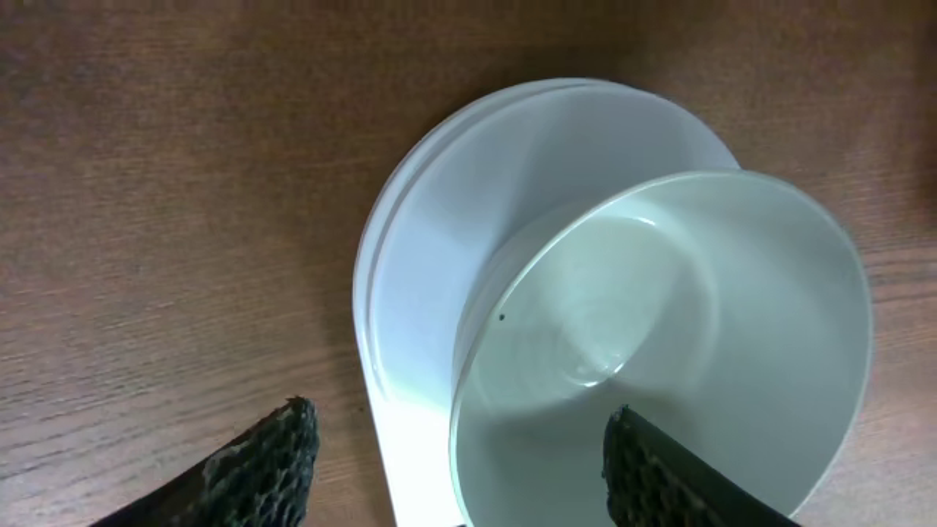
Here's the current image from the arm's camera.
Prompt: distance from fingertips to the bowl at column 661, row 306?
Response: approx. 9.6 cm

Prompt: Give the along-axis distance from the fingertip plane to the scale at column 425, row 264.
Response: approx. 5.6 cm

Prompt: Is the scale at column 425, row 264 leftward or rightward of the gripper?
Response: left

